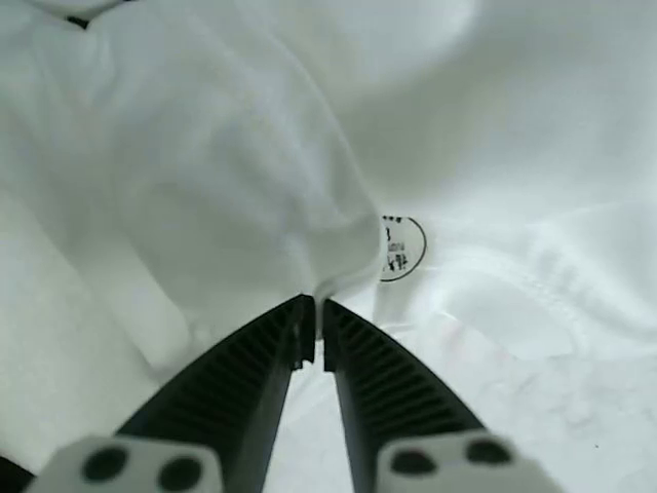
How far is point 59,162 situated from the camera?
14.3cm

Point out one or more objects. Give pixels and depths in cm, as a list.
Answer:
- white shirt (205, 155): 13.9 cm
- round neck label (402, 249): 15.2 cm

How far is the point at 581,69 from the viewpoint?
126 millimetres

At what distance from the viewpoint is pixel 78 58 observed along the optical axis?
129 mm

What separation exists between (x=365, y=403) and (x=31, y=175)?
0.412ft

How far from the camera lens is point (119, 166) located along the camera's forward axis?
144mm

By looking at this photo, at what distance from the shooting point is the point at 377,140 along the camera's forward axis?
0.451ft

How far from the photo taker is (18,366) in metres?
0.192

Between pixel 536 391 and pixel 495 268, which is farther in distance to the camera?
pixel 536 391

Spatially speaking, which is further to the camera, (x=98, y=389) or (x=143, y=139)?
(x=98, y=389)

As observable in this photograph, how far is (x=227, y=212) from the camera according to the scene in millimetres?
148

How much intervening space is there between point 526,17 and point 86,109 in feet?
0.407

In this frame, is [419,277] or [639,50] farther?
[419,277]

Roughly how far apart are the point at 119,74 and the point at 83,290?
0.082 metres

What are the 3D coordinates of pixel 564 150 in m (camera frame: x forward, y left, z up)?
(0.138, -0.067, 0.029)

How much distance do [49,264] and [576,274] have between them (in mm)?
183

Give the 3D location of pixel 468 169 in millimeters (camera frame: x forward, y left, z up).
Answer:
(142, -40, 24)

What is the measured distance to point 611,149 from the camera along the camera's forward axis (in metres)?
0.136
